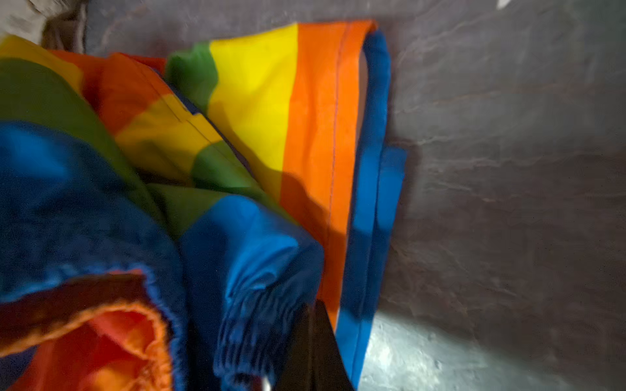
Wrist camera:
Q1. Which is closer: point <469, 234>, point <245, 90>?
A1. point <469, 234>

Q2. farther from camera: point <210, 151> than point <155, 47>? (Y/N)
A2. N

Q3. Compute the depth of point <435, 176> in camera coordinates. Measure in millimeters.
A3. 115

Q4. the depth at point <535, 140> (millimeters)?
A4. 100

Q5. the depth at point <63, 36> (millimeters)?
A5. 245

